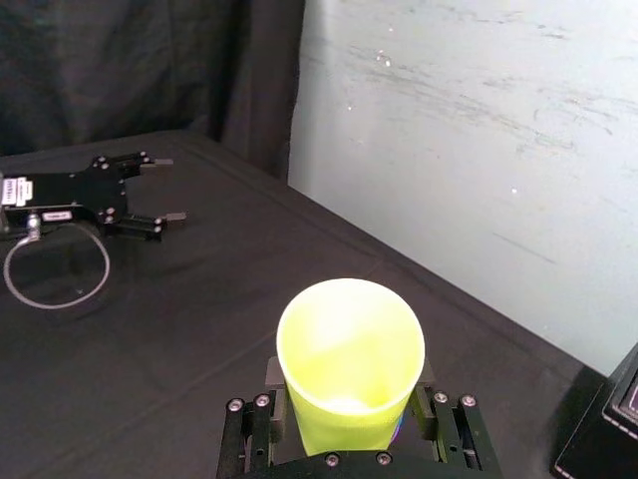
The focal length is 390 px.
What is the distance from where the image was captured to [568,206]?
1.982 feet

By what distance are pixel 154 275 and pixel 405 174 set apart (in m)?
0.545

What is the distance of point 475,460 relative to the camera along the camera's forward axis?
137 millimetres

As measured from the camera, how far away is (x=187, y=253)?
50.1 cm

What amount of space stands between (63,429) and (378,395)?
0.269 metres

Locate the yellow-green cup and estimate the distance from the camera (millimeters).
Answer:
[350,365], 188 millimeters

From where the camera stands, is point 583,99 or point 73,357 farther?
point 583,99

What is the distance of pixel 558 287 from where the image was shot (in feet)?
2.151

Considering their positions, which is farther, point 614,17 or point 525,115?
point 525,115

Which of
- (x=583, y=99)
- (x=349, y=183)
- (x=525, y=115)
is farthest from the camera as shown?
(x=349, y=183)

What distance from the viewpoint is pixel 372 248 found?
551mm

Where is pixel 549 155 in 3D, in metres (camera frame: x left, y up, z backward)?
(-0.351, 0.140, -0.602)

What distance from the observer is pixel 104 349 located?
1.211ft

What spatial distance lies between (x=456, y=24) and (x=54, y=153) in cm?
72.4

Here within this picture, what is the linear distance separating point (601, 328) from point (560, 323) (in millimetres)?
60

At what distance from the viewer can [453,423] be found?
0.147 m

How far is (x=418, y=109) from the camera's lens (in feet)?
2.441

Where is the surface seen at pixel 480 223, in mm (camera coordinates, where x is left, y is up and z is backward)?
(-292, 42, -724)
